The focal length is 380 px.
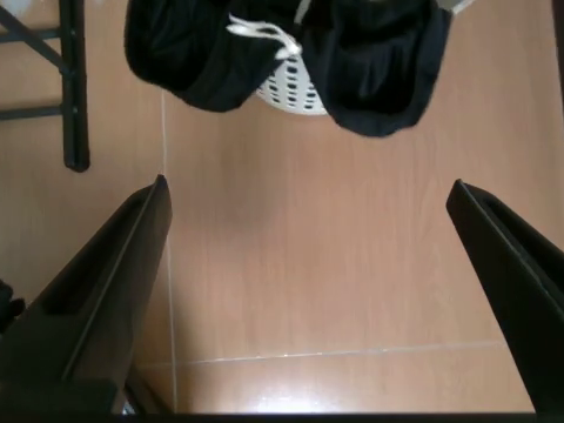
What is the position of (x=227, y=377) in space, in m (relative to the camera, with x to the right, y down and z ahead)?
(-0.108, 0.326, 0.750)

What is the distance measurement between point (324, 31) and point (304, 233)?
416 mm

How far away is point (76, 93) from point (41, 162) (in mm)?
161

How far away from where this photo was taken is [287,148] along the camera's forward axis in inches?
31.03

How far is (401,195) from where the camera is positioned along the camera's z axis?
0.782m

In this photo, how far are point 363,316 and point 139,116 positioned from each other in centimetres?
61.3

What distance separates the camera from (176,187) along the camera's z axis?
779mm

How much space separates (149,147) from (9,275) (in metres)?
0.382

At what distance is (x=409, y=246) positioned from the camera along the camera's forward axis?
77.3cm

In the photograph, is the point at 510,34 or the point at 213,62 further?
the point at 510,34

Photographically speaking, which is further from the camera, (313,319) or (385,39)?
(313,319)

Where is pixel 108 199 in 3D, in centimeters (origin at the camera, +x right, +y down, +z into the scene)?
(-35.4, -2.5, 78.0)

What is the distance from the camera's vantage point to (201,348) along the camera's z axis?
2.476ft

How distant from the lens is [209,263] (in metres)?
0.769

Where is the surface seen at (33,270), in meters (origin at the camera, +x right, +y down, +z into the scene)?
(-0.503, 0.120, 0.768)

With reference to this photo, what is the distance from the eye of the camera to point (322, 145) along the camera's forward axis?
789 mm

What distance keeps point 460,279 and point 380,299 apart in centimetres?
16.7

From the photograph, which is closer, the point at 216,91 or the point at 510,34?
the point at 216,91

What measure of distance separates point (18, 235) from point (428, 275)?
0.835m

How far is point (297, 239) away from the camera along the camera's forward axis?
0.774 meters

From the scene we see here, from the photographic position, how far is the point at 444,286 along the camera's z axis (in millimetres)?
767
